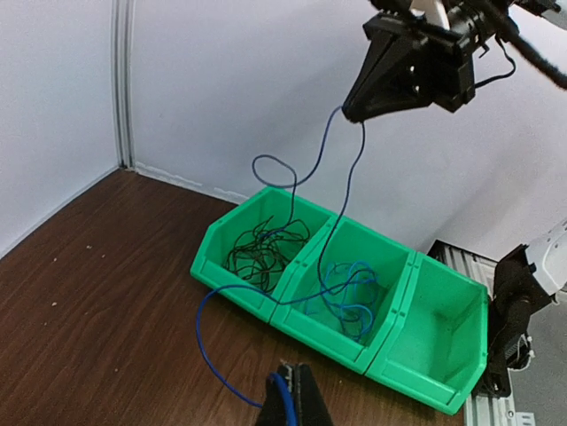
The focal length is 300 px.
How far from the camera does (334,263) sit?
441 mm

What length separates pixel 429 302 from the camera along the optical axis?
0.403 m

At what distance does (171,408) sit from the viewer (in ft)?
0.802

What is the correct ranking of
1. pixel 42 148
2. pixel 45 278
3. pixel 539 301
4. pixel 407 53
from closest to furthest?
1. pixel 407 53
2. pixel 539 301
3. pixel 45 278
4. pixel 42 148

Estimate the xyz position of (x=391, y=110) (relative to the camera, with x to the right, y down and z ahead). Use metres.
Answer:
(0.083, -0.093, 0.228)

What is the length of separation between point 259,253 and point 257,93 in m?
0.269

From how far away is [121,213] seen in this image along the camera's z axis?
46.3 cm

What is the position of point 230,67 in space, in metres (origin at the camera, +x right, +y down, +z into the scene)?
(-0.104, -0.265, 0.462)

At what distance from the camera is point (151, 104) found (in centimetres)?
53.8

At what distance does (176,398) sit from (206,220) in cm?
29.9

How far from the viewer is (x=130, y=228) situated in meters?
0.439

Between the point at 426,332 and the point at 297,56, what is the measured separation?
45.9cm

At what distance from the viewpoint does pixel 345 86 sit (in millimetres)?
436

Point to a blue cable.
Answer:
[198,324]

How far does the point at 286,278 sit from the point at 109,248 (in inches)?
11.05

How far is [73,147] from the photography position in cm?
45.5

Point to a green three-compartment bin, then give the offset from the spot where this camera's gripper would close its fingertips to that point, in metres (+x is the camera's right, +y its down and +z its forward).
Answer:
(354, 351), offset (0.067, 0.085, 0.201)

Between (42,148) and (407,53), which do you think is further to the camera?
(42,148)

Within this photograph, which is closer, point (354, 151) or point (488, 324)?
point (488, 324)
